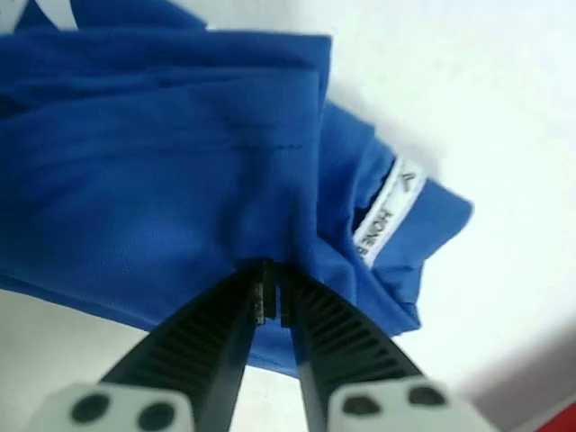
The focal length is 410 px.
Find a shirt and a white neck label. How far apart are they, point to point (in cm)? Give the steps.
Shirt: pixel (163, 162), depth ≈ 12.8 cm
White neck label: pixel (382, 211), depth ≈ 12.6 cm
Offset across the image ≈ 7.0 cm
Depth offset = 12.8 - 12.6 = 0.2 cm
Straight-line distance = √(offset across the image² + depth offset²) = √(7.0² + 0.2²) = 7.0 cm
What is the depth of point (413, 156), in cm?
13.5
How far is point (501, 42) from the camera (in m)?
0.121
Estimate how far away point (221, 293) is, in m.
0.114
